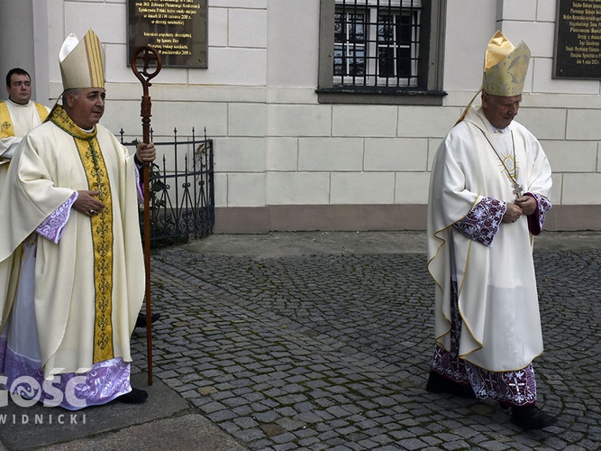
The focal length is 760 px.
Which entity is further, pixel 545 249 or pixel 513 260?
pixel 545 249

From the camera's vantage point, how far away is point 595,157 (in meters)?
10.5

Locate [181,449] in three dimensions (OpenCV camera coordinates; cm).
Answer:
(-58, 109, 367)

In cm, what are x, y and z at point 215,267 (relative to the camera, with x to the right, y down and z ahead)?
(-86, 43, 768)

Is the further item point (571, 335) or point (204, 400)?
point (571, 335)

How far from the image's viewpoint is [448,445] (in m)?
3.81

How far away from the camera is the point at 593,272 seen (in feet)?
26.4

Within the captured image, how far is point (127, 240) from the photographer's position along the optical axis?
4.35 metres

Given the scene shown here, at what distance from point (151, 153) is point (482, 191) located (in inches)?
73.5

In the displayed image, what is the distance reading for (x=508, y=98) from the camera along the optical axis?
4.10m

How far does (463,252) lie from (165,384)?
75.7 inches

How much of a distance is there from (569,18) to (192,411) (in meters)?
8.12

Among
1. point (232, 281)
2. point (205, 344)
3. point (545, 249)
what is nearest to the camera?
point (205, 344)

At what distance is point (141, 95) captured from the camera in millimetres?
9011

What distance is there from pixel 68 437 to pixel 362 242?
591 cm

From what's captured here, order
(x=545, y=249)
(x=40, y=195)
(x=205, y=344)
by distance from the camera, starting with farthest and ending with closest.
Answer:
1. (x=545, y=249)
2. (x=205, y=344)
3. (x=40, y=195)

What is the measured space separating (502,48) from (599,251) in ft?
19.1

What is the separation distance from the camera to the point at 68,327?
4.08 meters

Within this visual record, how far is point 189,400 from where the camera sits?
14.1 feet

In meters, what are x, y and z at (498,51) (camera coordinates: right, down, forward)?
(1.07, -0.94, 4.12)

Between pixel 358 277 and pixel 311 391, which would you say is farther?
pixel 358 277

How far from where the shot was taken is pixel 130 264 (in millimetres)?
4364

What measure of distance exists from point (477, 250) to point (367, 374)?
121 centimetres
